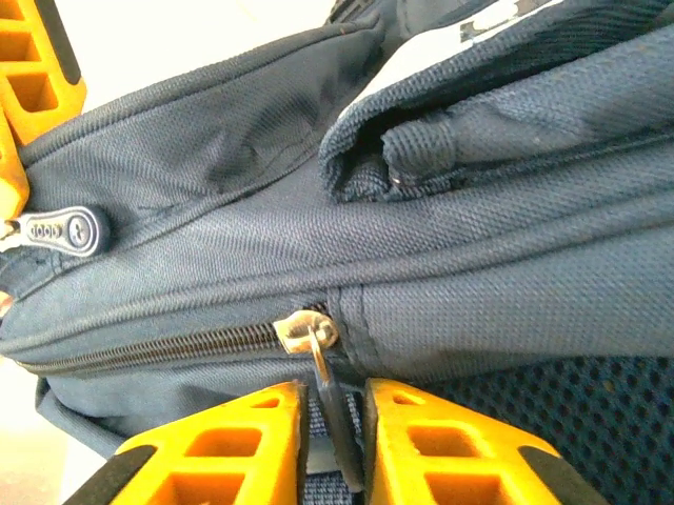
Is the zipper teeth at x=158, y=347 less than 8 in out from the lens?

Yes.

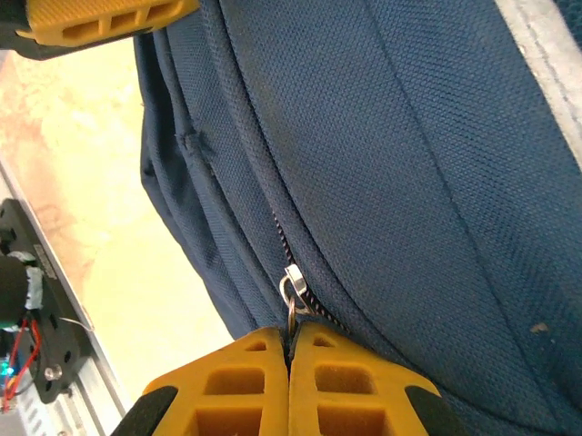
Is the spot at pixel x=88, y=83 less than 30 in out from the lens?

Yes.

